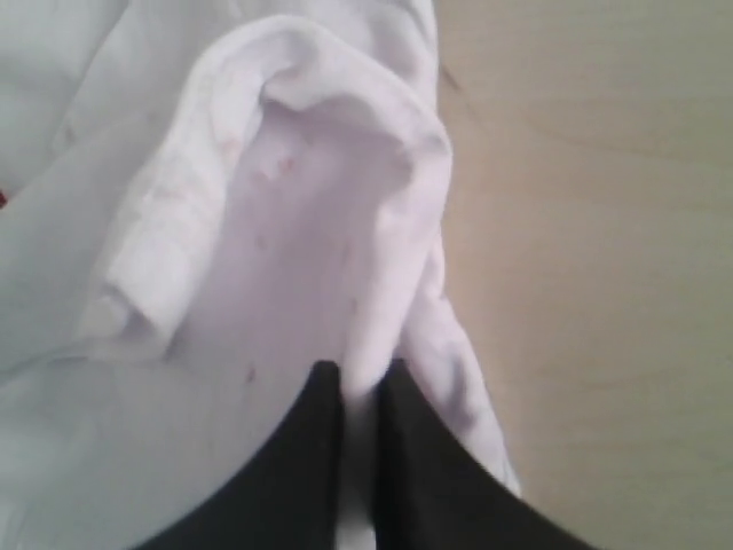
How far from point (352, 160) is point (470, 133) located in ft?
0.102

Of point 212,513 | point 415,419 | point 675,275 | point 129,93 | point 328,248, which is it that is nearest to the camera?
point 212,513

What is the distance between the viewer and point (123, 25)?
194 millimetres

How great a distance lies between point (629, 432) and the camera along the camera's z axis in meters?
0.126

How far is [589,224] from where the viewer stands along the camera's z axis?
0.128 metres

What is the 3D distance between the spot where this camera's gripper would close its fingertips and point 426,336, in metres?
0.032

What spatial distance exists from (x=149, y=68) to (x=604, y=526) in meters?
0.189

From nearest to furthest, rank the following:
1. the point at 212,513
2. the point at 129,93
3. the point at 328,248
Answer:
1. the point at 212,513
2. the point at 328,248
3. the point at 129,93

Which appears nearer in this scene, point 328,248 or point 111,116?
point 328,248

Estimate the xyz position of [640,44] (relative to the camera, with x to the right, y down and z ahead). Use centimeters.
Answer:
(5.8, -4.4, 12.0)

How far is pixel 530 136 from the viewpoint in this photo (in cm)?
13.3

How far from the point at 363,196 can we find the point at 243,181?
4.0 centimetres

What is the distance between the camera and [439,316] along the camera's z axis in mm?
145

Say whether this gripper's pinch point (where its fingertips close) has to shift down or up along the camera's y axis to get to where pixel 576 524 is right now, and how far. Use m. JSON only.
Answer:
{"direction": "down", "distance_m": 0.032}

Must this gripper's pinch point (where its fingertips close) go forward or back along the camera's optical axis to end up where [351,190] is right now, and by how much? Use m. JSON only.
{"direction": "forward", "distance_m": 0.029}

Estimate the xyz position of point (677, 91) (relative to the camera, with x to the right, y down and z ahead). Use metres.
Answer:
(0.064, -0.033, 0.117)

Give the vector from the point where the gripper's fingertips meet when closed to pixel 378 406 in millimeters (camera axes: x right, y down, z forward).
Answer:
(3, -5, -21)

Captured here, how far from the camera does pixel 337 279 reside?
152 millimetres

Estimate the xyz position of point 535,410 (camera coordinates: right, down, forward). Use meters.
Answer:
(0.041, 0.038, 0.137)

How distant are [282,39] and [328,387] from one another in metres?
0.084

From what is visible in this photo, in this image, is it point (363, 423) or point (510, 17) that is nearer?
point (363, 423)

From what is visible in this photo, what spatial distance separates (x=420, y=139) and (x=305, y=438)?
81mm

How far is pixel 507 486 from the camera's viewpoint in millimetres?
139

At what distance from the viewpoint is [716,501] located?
0.117 m

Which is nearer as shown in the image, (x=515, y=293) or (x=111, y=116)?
(x=515, y=293)

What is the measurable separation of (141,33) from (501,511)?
186mm

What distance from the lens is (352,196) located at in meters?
0.149
